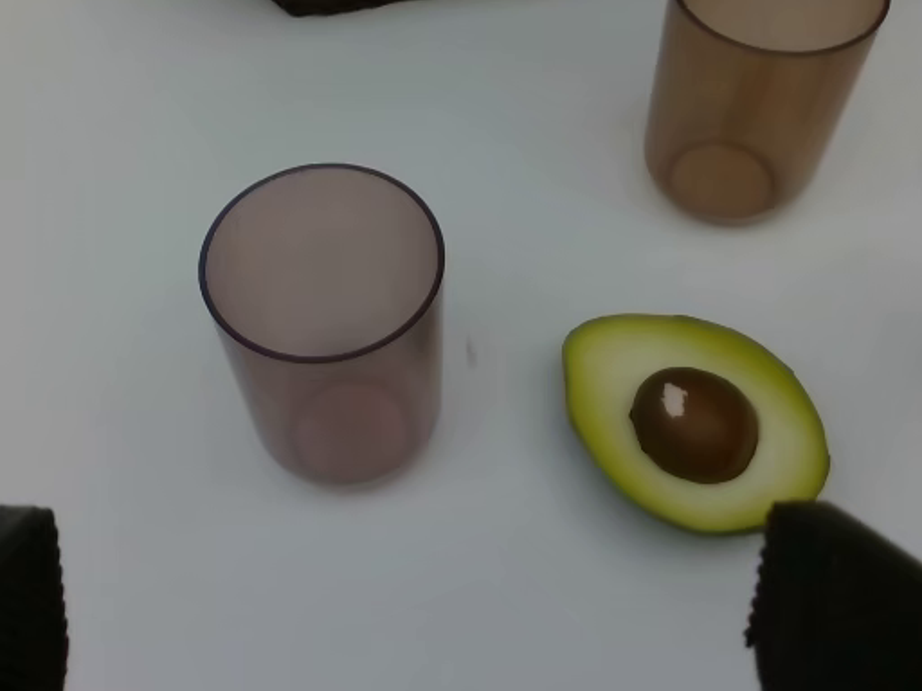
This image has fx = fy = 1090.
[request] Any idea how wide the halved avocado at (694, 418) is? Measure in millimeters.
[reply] approx. 76 mm
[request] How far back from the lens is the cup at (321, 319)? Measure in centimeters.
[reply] approx. 39.5 cm
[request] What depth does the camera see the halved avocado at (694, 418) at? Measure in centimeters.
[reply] approx. 34.1 cm
